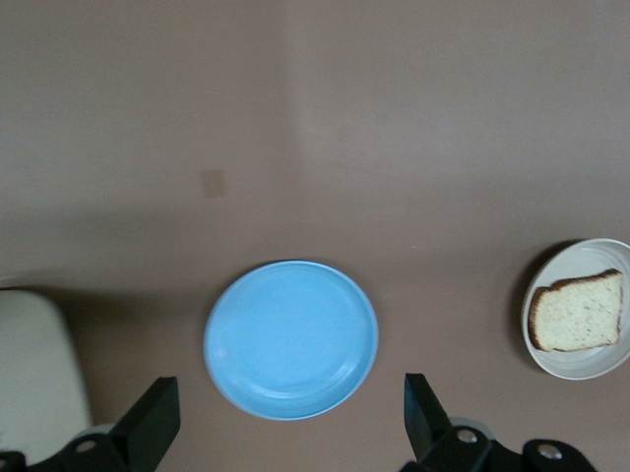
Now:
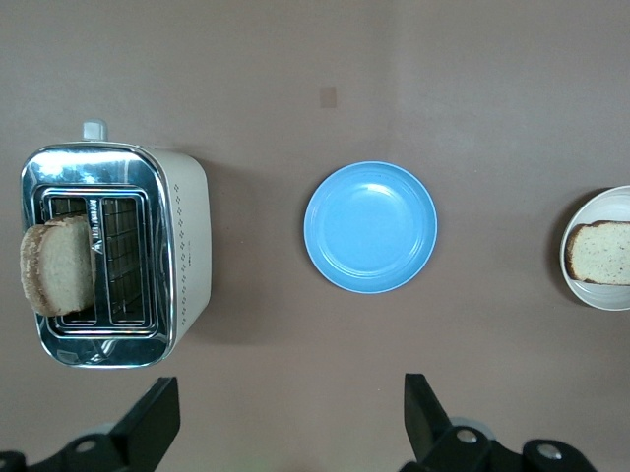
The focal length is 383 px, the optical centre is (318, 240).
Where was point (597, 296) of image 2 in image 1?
[566, 365]
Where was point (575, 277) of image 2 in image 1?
[541, 348]
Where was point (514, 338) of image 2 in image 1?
hidden
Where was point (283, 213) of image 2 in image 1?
[178, 337]
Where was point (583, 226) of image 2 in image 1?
[544, 291]
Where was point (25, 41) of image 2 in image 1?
out of view
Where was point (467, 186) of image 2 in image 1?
[405, 265]
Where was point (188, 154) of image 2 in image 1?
[31, 283]
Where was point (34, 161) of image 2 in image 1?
out of view
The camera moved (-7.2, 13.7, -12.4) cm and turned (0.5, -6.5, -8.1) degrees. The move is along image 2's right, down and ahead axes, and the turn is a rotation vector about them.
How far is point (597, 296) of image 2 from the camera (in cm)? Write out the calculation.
Same point in image 1: (566, 365)
Lens distortion: small
With the camera's turn undone = (566, 365) rotated by (-0.5, 6.5, 8.1) degrees = (611, 419)
Parallax in y = 419 - 296 = 123 px
Pixels from centre = 419 - 240 = 179 px
Depth = (focal length * move down - pixels from centre * move ahead) / parallax = (383 * 13.7 - 179 * (-12.4)) / 123 = (5247.1 - (-2219.6)) / 123 = 7466.7 / 123 = 60.7 cm
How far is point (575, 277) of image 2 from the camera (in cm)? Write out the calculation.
Same point in image 1: (541, 348)
Lens distortion: small
With the camera's turn undone = (541, 348) rotated by (-0.5, 6.5, 8.1) degrees = (584, 396)
Parallax in y = 396 - 277 = 119 px
Pixels from centre = 396 - 240 = 156 px
Depth = (focal length * move down - pixels from centre * move ahead) / parallax = (383 * 13.7 - 156 * (-12.4)) / 119 = (5247.1 - (-1934.4)) / 119 = 7181.5 / 119 = 60.3 cm
